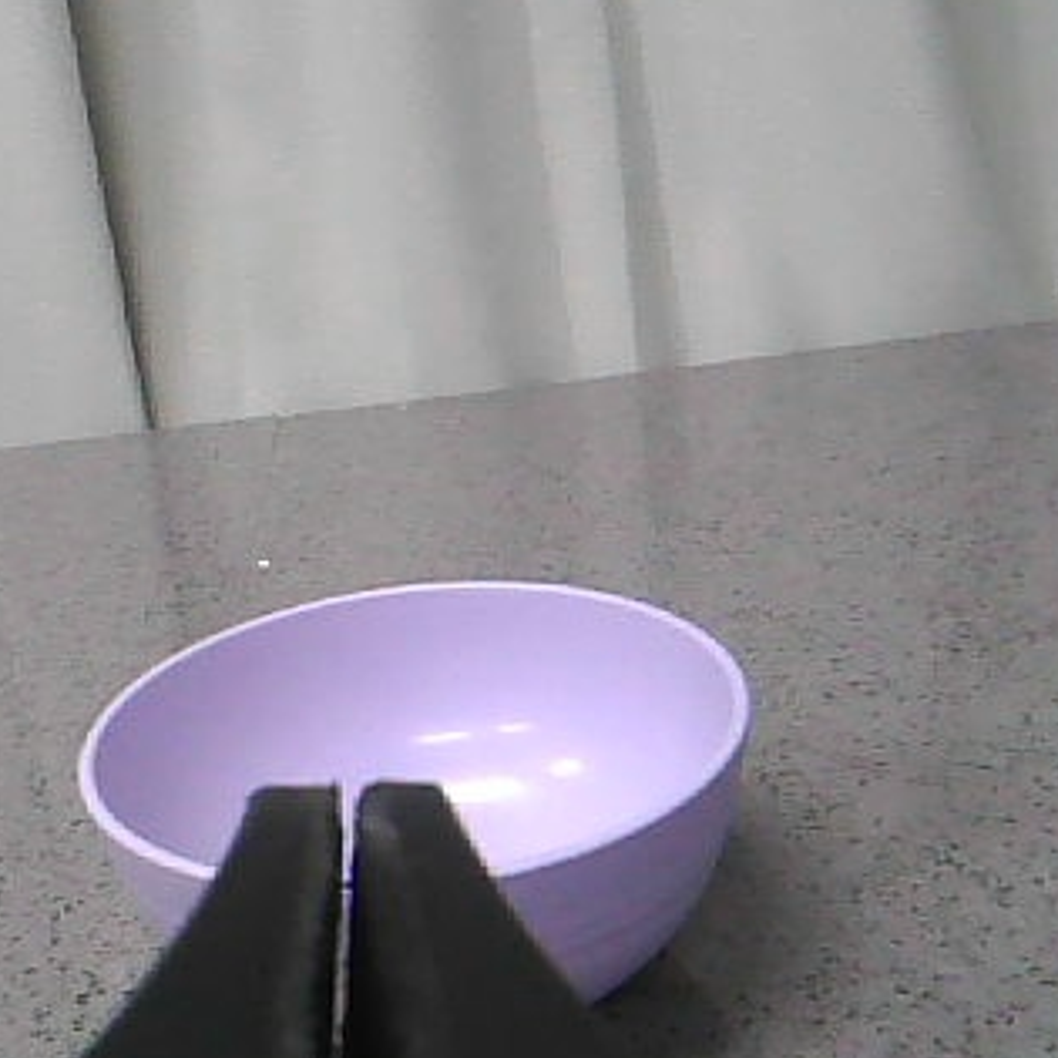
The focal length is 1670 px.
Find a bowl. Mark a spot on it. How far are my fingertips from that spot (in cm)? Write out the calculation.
Where the fingertips would meet: at (352, 909), depth ≈ 12.0 cm
Bowl: at (579, 720), depth ≈ 37.5 cm
Ahead = object depth − fingertip depth = 37.5 − 12.0 = 25.5 cm
Right of the fingertips ≈ 5.1 cm
Down from the fingertips ≈ 2.1 cm
Distance = √(ahead² + right² + down²) = √(25.5² + 5.1² + 2.1²) = 26.1 cm
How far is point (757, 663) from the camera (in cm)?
47.1
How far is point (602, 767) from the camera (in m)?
0.368
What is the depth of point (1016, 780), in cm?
39.2
